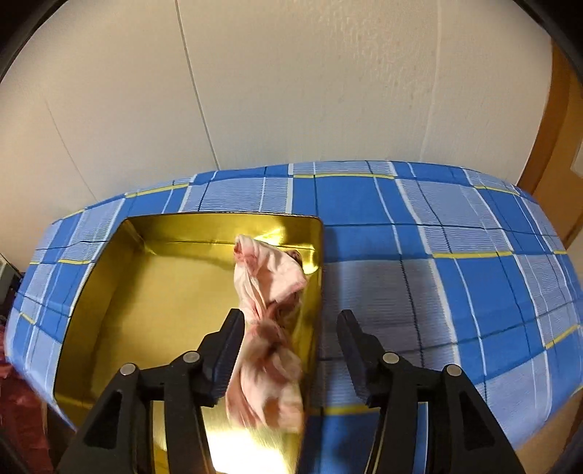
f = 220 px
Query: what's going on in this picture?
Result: a black gripper is held over a shiny gold container with a crumpled pink cloth in it, on a table covered with a blue checked cloth.
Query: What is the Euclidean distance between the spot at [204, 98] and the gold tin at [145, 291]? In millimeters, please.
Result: ~292 mm
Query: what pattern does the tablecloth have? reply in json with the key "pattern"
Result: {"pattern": "plaid"}
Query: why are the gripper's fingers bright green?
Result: they aren't green, they're black.
